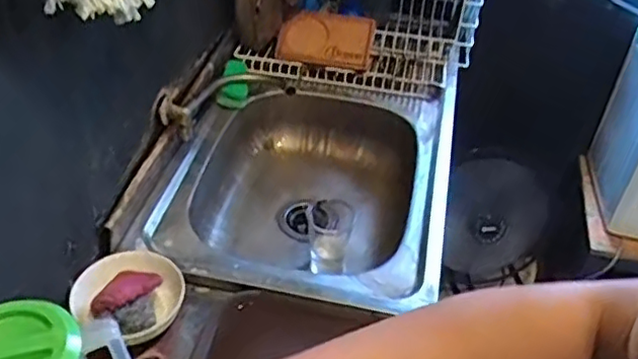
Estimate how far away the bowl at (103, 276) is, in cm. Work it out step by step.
Endpoints: (69, 295), (184, 295)
True span ≈ 16.1 cm
Apparent span = 184 - 69 = 115 px
Focal length ≈ 650 px
Distance = focal length × true span / apparent span = 650 × 16.1 / 115 = 91.0 cm
